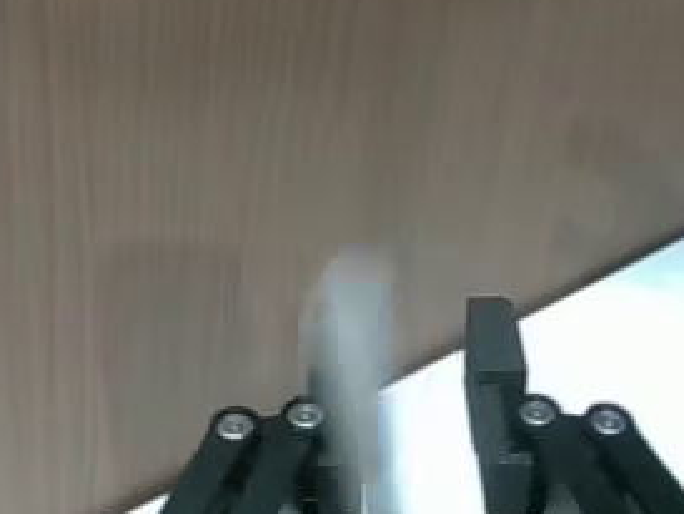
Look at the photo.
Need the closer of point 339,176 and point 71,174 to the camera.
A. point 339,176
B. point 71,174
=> B
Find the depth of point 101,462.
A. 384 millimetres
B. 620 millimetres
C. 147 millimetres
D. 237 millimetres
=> A
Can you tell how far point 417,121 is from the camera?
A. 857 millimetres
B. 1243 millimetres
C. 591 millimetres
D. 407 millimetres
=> D
